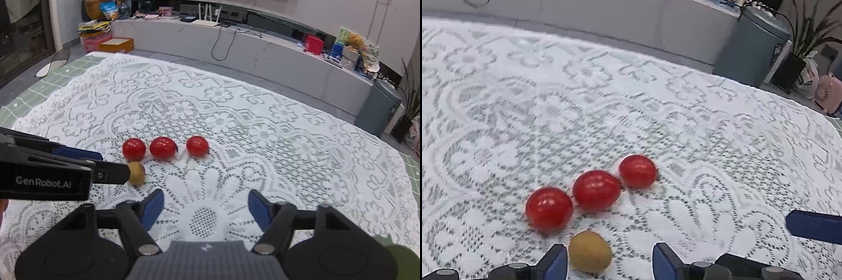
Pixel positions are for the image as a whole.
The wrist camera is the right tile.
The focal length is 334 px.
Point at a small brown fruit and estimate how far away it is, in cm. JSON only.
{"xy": [590, 251], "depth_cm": 20.2}
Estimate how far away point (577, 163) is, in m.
0.28
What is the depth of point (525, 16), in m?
1.33
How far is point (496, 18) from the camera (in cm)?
129.5
